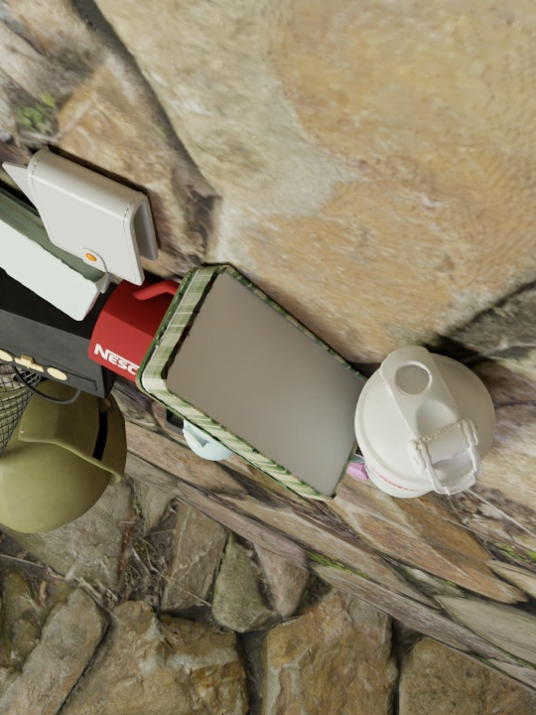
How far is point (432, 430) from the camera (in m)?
0.65
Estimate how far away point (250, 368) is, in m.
0.71
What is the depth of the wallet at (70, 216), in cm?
69.5
